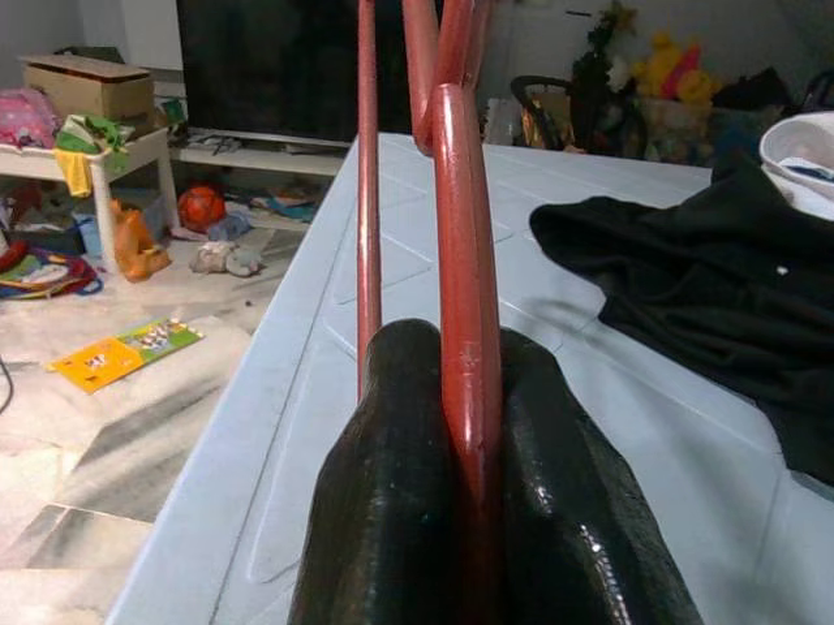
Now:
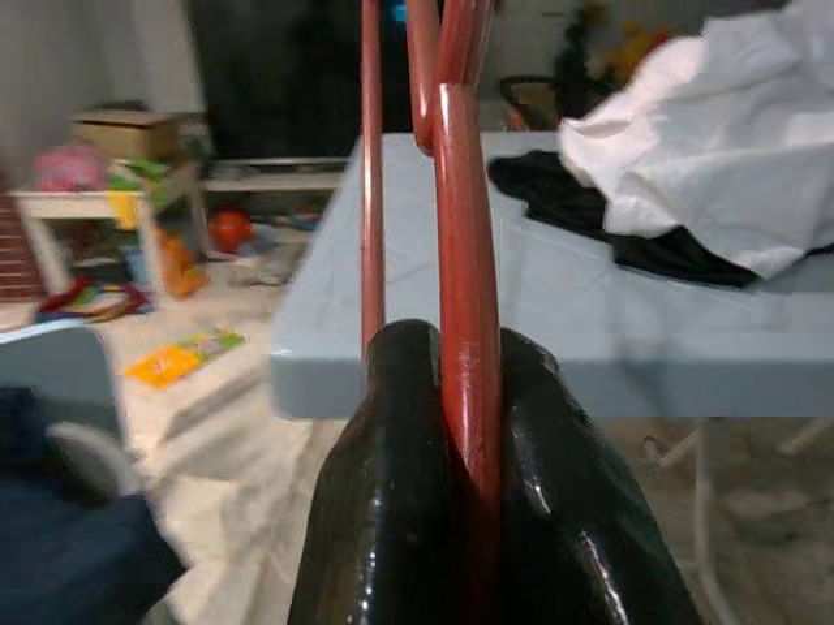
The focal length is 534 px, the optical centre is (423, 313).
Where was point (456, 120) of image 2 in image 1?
moved
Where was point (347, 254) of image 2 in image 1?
[311, 374]
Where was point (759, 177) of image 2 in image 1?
out of view
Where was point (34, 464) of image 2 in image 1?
out of view
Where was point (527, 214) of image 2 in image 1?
[604, 310]
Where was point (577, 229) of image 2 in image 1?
[695, 359]
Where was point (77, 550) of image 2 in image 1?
out of view
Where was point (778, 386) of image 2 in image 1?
out of view
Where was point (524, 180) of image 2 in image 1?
[593, 246]
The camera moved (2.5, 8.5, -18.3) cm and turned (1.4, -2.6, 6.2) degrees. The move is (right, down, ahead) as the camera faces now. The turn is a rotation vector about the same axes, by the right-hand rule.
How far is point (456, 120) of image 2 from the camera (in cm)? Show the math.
Same point in image 1: it moved, so can't triangulate
Depth by eye: about 8.1 cm
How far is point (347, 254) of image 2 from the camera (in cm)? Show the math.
Same point in image 1: (311, 374)
Lens distortion: small
With the camera's turn undone = (311, 374) rotated by (-1.4, 2.6, -6.2) degrees = (344, 397)
Disparity in y = 397 - 254 = 143 px
Pixels from centre = 397 - 313 = 84 px
Depth = (focal length * move down - pixels from centre * move ahead) / disparity = (534 * 8.5 - 84 * (-18.3)) / 143 = (4539 - (-1537.2)) / 143 = 6076.2 / 143 = 42.5 cm
